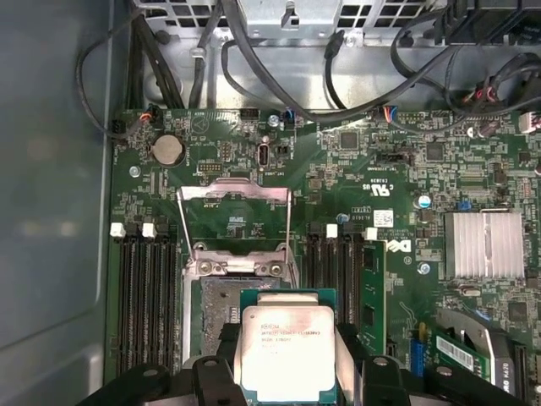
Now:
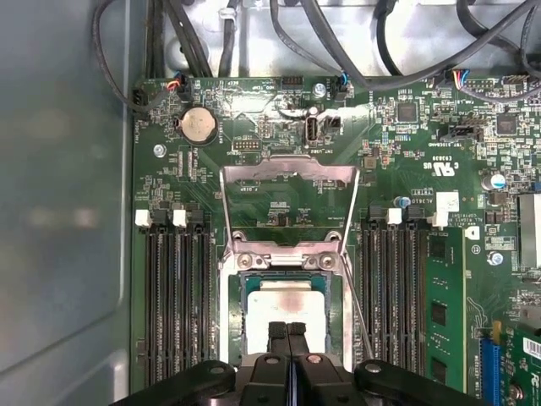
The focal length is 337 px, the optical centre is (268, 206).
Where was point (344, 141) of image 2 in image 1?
[294, 165]
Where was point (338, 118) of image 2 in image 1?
[287, 146]
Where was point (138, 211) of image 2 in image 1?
[113, 224]
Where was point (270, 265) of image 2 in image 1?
[227, 271]
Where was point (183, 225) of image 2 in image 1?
[152, 236]
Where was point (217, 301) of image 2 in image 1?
[181, 303]
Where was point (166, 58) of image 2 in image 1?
[145, 90]
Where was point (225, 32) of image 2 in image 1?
[195, 68]
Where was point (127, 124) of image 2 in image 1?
[107, 149]
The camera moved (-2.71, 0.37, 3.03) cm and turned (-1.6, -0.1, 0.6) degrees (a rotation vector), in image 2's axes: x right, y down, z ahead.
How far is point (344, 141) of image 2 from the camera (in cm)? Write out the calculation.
Same point in image 1: (294, 165)
Lens distortion: small
Without the rotation = (294, 165) rotated by (1.6, 0.1, -0.6) degrees = (294, 155)
Shift in x = 294 - 344 = -50 px
Pixels from centre = 294 - 268 = 26 px
Depth = (focal length · move right - pixels from centre · move ahead) / shift = (337 · (-2.71) - 26 · 3.03) / (-50) = (-913.27 - 78.78) / (-50) = -992.05 / (-50) = 19.8 cm
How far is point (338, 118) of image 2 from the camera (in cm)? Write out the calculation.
Same point in image 1: (287, 146)
Lens distortion: small
Without the rotation = (287, 146) rotated by (1.6, 0.1, -0.6) degrees = (287, 136)
Shift in x = 287 - 338 = -51 px
Pixels from centre = 287 - 268 = 19 px
Depth = (focal length · move right - pixels from centre · move ahead) / shift = (337 · (-2.71) - 19 · 3.03) / (-51) = (-913.27 - 57.57) / (-51) = -970.84 / (-51) = 19.0 cm
